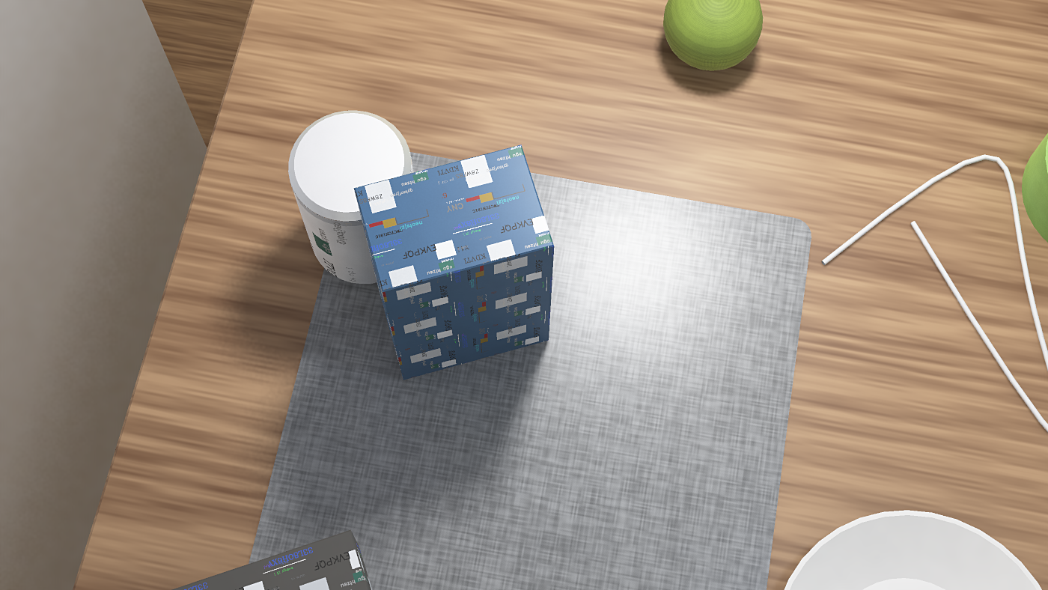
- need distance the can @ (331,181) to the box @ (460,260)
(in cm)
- 11.7 centimetres
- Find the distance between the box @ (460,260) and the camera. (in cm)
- 80.1 centimetres
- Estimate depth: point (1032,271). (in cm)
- 97.3 centimetres
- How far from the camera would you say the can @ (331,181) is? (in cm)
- 87.1 centimetres
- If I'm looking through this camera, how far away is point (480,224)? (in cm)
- 80.9 centimetres
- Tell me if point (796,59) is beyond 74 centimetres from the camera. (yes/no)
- Yes
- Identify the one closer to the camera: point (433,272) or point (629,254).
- Point (433,272)
